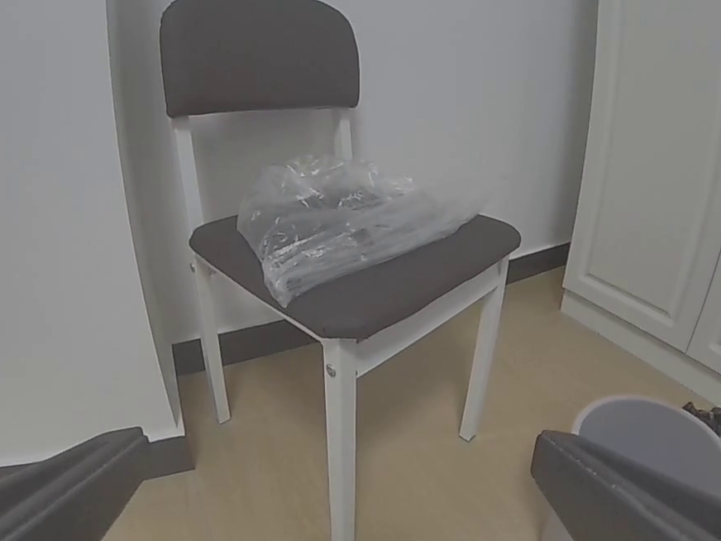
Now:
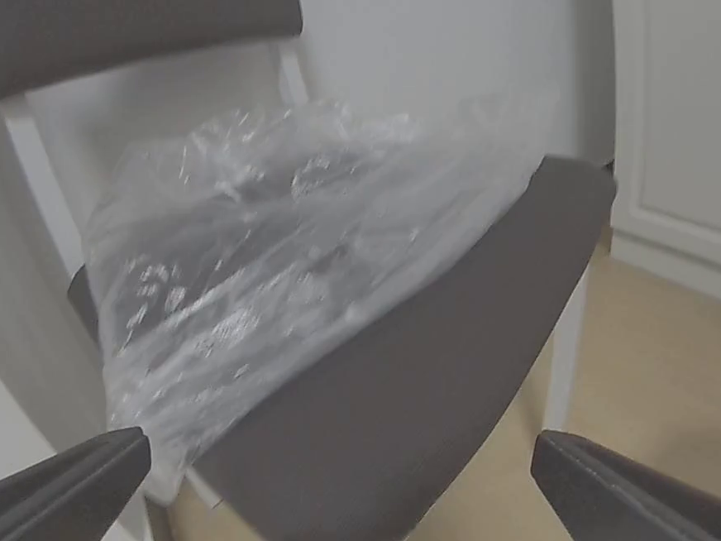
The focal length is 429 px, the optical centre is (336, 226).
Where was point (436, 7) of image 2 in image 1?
[454, 97]
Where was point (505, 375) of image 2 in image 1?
[421, 298]
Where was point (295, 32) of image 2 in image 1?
[352, 105]
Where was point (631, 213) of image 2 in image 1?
[579, 279]
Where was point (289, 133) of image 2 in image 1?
[340, 176]
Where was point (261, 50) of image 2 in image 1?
[327, 113]
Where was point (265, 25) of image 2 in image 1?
[334, 97]
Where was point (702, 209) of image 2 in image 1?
[631, 282]
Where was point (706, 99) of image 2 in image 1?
[644, 198]
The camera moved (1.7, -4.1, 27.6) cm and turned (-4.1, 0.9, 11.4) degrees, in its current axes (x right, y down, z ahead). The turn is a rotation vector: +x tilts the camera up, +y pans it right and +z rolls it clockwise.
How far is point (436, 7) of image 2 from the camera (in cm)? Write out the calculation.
Same point in image 1: (454, 97)
Lens distortion: too large to triangulate
Depth ≈ 74.3 cm
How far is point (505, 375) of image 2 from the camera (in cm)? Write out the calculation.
Same point in image 1: (421, 298)
Lens distortion: too large to triangulate
Depth ≈ 18.1 cm
